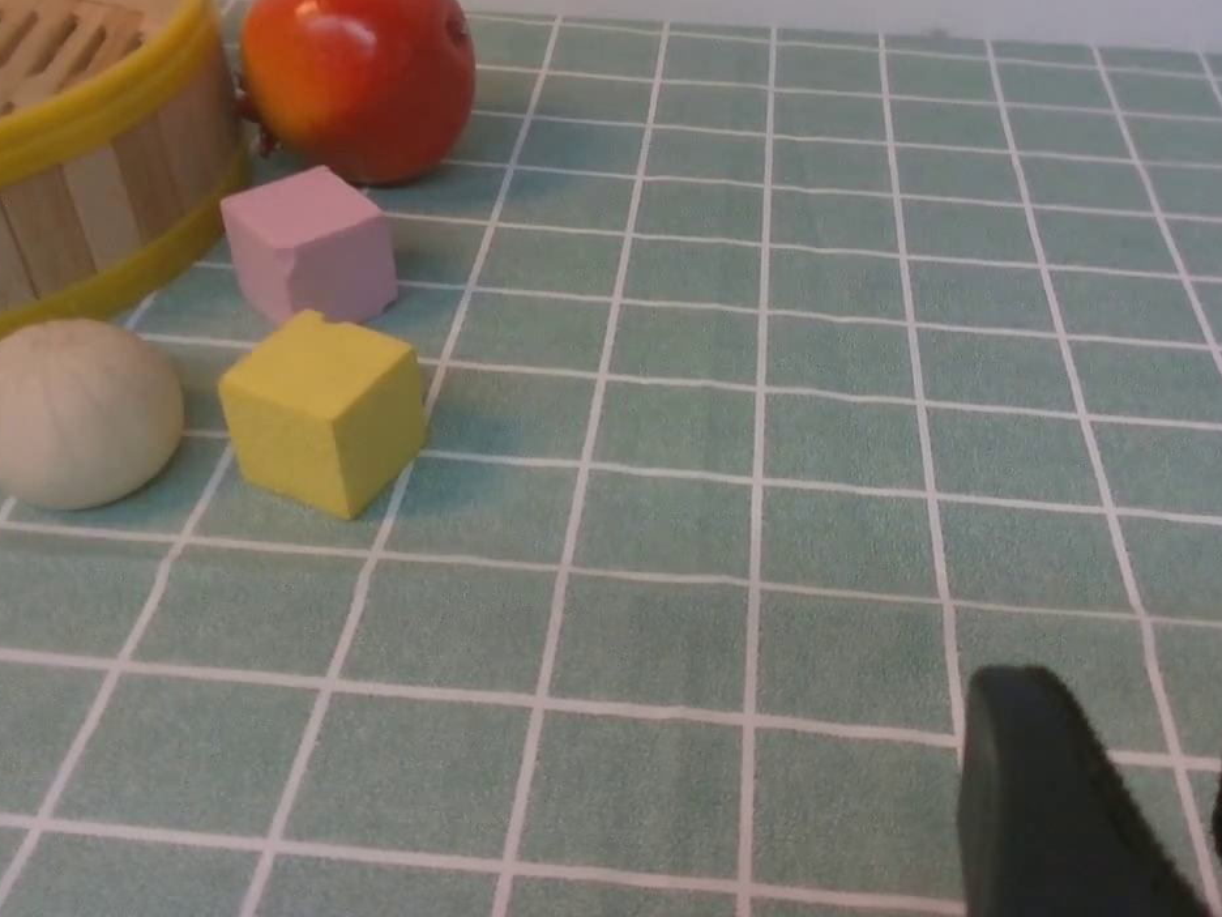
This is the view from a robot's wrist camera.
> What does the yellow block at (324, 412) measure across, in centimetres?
Close to 5.4 centimetres.
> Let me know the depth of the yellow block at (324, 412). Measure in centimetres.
The camera is 28.6 centimetres from the yellow block at (324, 412).
